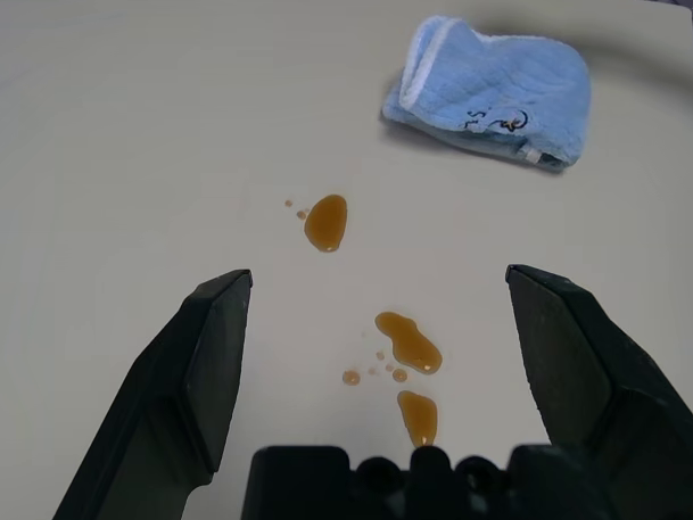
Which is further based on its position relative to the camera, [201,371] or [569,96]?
[569,96]

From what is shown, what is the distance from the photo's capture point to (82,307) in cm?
26.6

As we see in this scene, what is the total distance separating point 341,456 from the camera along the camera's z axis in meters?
0.06

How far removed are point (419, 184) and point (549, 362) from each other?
27.3 centimetres

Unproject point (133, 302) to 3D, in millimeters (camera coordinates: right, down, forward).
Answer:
(-129, 26, 271)

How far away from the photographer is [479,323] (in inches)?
11.02

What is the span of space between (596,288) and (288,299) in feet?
0.69

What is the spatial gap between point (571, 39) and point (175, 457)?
620 mm

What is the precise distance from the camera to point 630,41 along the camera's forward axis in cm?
54.3

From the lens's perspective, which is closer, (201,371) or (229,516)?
(201,371)

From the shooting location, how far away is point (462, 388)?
0.25 meters

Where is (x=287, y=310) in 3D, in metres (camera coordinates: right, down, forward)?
(-0.036, 0.031, 0.276)

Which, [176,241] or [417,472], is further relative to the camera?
[176,241]

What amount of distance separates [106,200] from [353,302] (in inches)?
7.63

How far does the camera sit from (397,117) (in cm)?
38.6

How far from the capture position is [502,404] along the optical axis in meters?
0.25

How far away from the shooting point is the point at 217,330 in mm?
100

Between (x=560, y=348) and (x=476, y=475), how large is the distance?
0.04 meters

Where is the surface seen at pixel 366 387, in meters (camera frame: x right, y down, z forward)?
(0.011, 0.071, 0.248)

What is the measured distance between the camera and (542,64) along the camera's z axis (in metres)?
0.37

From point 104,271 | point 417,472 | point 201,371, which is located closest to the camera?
point 417,472

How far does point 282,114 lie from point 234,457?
0.30 meters

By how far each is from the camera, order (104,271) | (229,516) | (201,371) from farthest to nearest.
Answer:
1. (104,271)
2. (229,516)
3. (201,371)
